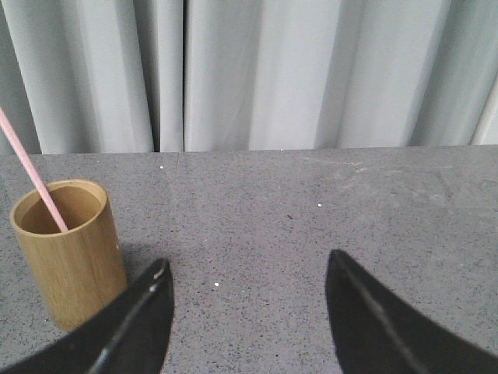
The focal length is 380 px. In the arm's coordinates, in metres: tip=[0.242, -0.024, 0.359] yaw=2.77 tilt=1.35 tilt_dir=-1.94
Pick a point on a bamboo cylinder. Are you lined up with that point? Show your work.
Bamboo cylinder: pixel (76, 268)
Going straight down, the gripper lands: below the picture
Error right in the picture ~ -0.154 m
Error up in the picture ~ 0.152 m
Picture right, in the arm's axes = (cos(yaw), sin(yaw)) = (cos(2.77), sin(2.77)) = (-0.932, 0.363)
Picture up, in the arm's axes = (-sin(yaw), cos(yaw)) = (-0.363, -0.932)
Move = error right * picture right + error up * picture up = -0.154 * (-0.932, 0.363) + 0.152 * (-0.363, -0.932) = (0.088, -0.198) m
New position = tip + move = (0.242, -0.024) + (0.088, -0.198) = (0.330, -0.222) m
Distance to move = sqrt(0.088**2 + (-0.198)**2) = 0.217 m
Lined up (within 0.02 m)? 0.217 >= 0.02, so no
